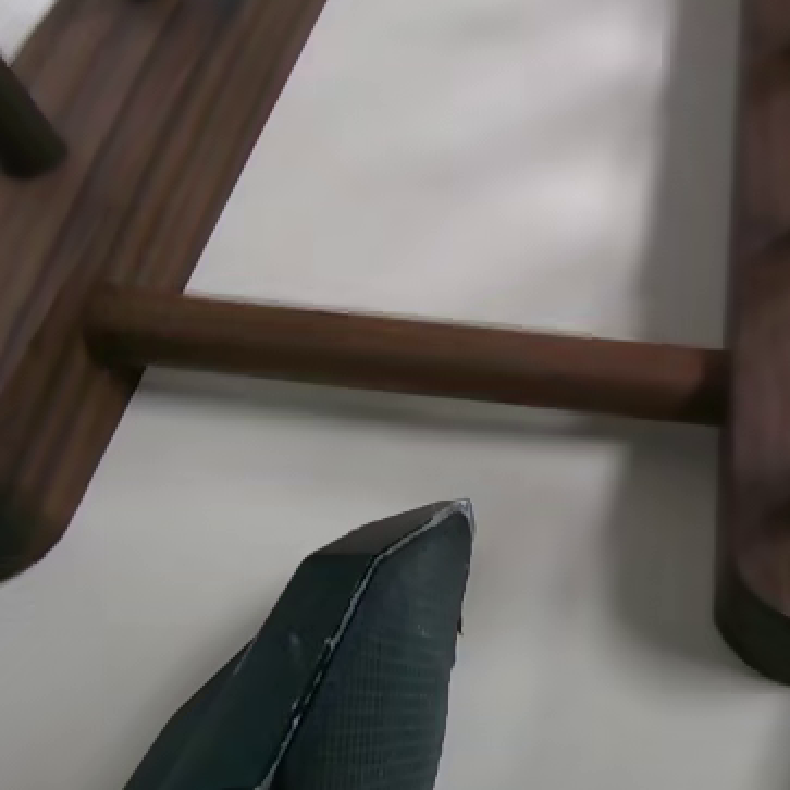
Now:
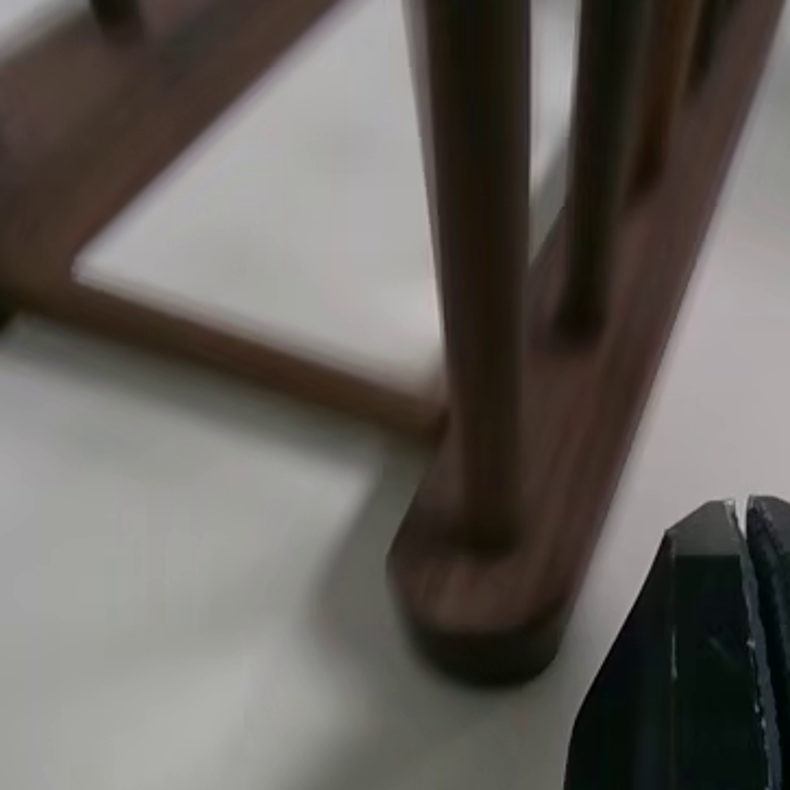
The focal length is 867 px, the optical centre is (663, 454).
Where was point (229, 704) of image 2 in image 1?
hidden
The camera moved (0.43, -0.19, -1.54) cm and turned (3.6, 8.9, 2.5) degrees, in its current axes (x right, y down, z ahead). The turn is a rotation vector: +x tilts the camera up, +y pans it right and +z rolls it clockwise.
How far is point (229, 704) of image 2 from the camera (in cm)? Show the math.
Same point in image 1: hidden, so can't triangulate
Depth by eye ~ 10.7 cm
